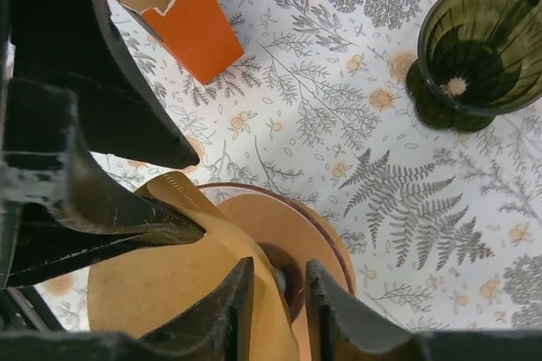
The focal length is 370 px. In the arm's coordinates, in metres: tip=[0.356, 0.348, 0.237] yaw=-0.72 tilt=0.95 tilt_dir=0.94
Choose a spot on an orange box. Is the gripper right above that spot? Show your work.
Orange box: pixel (193, 28)
Spot straight below the gripper: (295, 260)
Error right in the image ≈ -0.087 m
Error up in the image ≈ 0.191 m
Image right, in the arm's axes = (cos(yaw), sin(yaw)) = (cos(-0.72), sin(-0.72)) = (0.752, -0.659)
Image up, in the arm's axes = (-sin(yaw), cos(yaw)) = (0.659, 0.752)
Move = error right * image right + error up * image up = -0.087 * (0.752, -0.659) + 0.191 * (0.659, 0.752) = (0.060, 0.201) m
Goal = tip + move = (0.356, 0.348) + (0.060, 0.201) = (0.416, 0.549) m
Length of the move = sqrt(0.060^2 + 0.201^2) = 0.210 m
Lined up (within 0.02 m)? 0.210 >= 0.02, so no
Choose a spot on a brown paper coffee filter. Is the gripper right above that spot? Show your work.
Brown paper coffee filter: pixel (139, 288)
Spot straight below the gripper: (295, 260)
Error right in the image ≈ -0.071 m
Error up in the image ≈ -0.012 m
Image right, in the arm's axes = (cos(yaw), sin(yaw)) = (cos(-0.72), sin(-0.72)) = (0.752, -0.659)
Image up, in the arm's axes = (-sin(yaw), cos(yaw)) = (0.659, 0.752)
Move = error right * image right + error up * image up = -0.071 * (0.752, -0.659) + (-0.012) * (0.659, 0.752) = (-0.061, 0.038) m
Goal = tip + move = (0.356, 0.348) + (-0.061, 0.038) = (0.295, 0.386) m
Length of the move = sqrt((-0.061)^2 + 0.038^2) = 0.072 m
Lined up (within 0.02 m)? 0.072 >= 0.02, so no
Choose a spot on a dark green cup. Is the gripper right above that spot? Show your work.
Dark green cup: pixel (491, 55)
Spot straight below the gripper: (295, 260)
Error right in the image ≈ 0.166 m
Error up in the image ≈ 0.175 m
Image right, in the arm's axes = (cos(yaw), sin(yaw)) = (cos(-0.72), sin(-0.72)) = (0.752, -0.659)
Image up, in the arm's axes = (-sin(yaw), cos(yaw)) = (0.659, 0.752)
Move = error right * image right + error up * image up = 0.166 * (0.752, -0.659) + 0.175 * (0.659, 0.752) = (0.240, 0.022) m
Goal = tip + move = (0.356, 0.348) + (0.240, 0.022) = (0.596, 0.370) m
Length of the move = sqrt(0.240^2 + 0.022^2) = 0.241 m
Lined up (within 0.02 m)? 0.241 >= 0.02, so no
